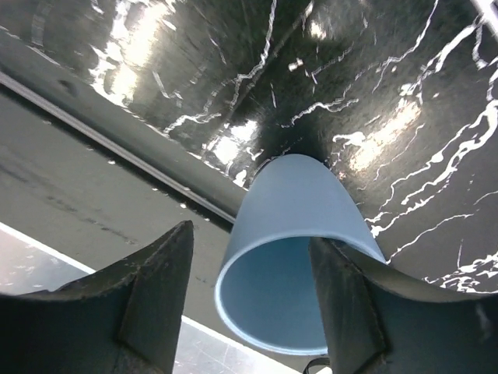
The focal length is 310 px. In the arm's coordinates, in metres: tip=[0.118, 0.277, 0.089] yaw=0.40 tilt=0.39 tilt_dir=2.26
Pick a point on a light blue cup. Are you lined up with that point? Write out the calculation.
Light blue cup: at (296, 202)
Where the gripper would land: (256, 190)
Gap right in the picture ~ 0.021 m
Gap up in the picture ~ 0.019 m, after correcting for the viewing angle (in raw pixels, the point is below the landing spot)
Picture right, in the arm's axes = (cos(yaw), sin(yaw)) = (cos(0.40), sin(0.40)) = (0.921, 0.389)
Picture up, in the arm's axes = (-sin(yaw), cos(yaw)) = (-0.389, 0.921)
Move = gap right * picture right + gap up * picture up = 0.021 * (0.921, 0.389) + 0.019 * (-0.389, 0.921) = (0.012, 0.026) m
New position = tip + move = (0.118, 0.277) + (0.012, 0.026) = (0.130, 0.303) m
Distance to move = sqrt(0.012**2 + 0.026**2) = 0.029 m
Lined up (within 0.02 m)? 0.029 >= 0.02, so no
